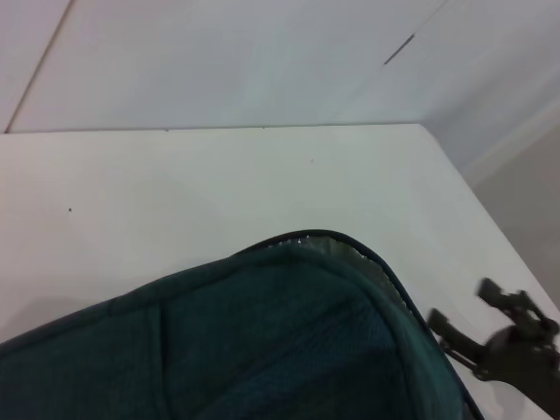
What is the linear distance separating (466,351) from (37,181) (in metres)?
0.409

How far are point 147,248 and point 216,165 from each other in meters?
0.129

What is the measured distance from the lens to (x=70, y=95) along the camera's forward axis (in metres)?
0.417

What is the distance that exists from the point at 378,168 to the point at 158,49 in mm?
372

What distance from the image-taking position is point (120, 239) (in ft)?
1.408

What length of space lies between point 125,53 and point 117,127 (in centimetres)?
8.8

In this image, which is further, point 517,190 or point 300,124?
point 517,190

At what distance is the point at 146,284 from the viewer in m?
0.423

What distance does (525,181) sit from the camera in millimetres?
1434

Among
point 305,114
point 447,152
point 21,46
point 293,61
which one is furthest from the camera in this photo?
point 447,152

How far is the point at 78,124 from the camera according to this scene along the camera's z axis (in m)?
0.452

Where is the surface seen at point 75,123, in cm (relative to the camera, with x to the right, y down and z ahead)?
(-15.3, -6.5, 44.8)

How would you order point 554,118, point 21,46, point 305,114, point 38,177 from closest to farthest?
point 21,46 < point 38,177 < point 305,114 < point 554,118

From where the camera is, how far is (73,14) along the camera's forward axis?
35.4cm

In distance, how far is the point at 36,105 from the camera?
16.06 inches

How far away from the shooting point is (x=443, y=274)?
68.5cm

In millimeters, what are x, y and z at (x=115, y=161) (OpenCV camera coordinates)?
(-129, -38, 467)

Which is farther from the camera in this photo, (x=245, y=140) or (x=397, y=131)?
(x=397, y=131)

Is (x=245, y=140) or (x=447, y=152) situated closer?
(x=245, y=140)

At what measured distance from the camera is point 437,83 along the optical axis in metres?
0.766

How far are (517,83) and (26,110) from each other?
776mm

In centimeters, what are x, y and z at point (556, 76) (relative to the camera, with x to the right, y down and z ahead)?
(46.8, -22.6, 101.8)

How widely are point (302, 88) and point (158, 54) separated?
193 mm
